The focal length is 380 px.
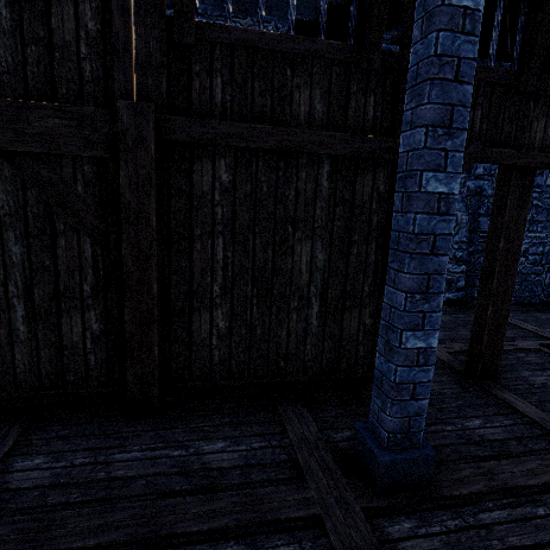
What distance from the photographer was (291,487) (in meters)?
3.19

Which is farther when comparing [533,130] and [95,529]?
[533,130]

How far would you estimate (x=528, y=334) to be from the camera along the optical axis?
7.77 m

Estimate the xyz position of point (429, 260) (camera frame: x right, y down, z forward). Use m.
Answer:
(1.19, -0.10, 2.91)

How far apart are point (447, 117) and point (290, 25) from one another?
2.14 meters

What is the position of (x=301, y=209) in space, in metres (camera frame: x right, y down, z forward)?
(0.30, -0.73, 4.29)

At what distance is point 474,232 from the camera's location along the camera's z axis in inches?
381

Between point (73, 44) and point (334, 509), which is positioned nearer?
point (334, 509)

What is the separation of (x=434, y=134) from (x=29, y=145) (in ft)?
11.6

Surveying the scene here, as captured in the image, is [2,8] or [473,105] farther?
[473,105]

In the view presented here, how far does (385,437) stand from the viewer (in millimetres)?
3201

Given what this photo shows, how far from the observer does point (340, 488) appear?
321cm

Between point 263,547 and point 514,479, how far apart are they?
7.91 ft

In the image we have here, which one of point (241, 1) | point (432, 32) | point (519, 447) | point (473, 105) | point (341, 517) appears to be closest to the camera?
point (432, 32)

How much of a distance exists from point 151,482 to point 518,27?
6.20m

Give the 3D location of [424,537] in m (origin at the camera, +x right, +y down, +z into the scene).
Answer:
(1.13, 1.98, 2.79)

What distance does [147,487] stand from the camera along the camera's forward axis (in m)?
3.17

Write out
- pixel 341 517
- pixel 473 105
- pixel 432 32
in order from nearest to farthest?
pixel 432 32, pixel 341 517, pixel 473 105

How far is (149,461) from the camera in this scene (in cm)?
349

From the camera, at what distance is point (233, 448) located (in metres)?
3.73

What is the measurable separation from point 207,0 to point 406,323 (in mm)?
8991

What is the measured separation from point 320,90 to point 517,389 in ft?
15.7

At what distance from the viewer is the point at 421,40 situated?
9.06 ft
